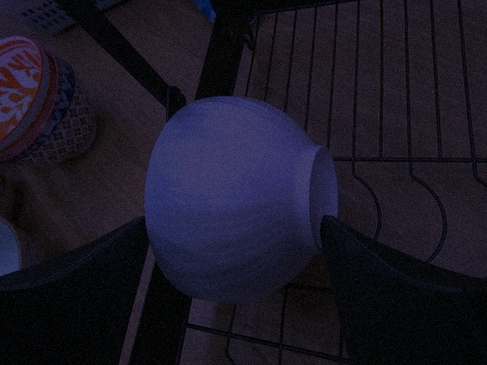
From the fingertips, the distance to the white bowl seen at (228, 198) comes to 31 millimetres.
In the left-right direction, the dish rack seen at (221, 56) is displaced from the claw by 12 millimetres left.
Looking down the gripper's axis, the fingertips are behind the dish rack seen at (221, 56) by 143 millimetres.
